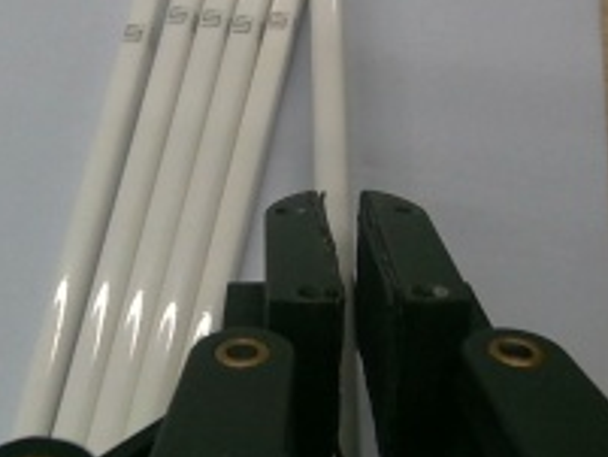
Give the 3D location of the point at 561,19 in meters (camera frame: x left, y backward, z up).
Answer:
(-0.061, -0.157, 0.050)

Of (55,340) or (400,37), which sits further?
(400,37)

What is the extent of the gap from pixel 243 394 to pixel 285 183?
80 mm

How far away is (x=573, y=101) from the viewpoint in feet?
0.480

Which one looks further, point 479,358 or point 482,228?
point 482,228

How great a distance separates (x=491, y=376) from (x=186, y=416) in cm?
3.1

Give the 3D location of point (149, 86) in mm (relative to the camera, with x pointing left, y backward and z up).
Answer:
(35, -147, 32)

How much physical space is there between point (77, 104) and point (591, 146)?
0.381ft

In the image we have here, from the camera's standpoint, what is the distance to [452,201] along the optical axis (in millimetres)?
137

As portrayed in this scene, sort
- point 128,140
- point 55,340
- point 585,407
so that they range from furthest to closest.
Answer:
point 128,140 > point 55,340 > point 585,407

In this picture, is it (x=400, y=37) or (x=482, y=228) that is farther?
(x=400, y=37)

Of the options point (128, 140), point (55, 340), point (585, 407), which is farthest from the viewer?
point (128, 140)

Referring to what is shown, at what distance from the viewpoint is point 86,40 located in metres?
0.162

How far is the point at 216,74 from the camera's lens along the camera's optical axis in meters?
0.149

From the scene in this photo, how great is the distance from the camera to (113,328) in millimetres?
124

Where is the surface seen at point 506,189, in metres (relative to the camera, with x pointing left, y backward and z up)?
(-0.042, -0.138, 0.008)

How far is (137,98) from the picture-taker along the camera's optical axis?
5.83 inches

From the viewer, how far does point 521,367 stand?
0.069 metres

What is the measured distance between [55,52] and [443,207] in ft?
0.334

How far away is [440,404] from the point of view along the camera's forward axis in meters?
0.077

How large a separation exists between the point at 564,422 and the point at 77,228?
102 mm

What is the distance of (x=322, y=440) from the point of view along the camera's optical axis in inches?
3.18

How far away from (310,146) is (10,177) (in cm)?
6.8
